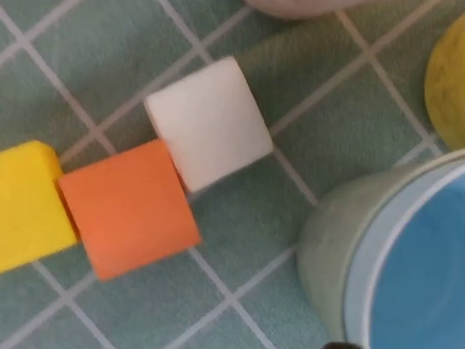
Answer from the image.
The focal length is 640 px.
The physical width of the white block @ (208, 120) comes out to 3.4 centimeters.
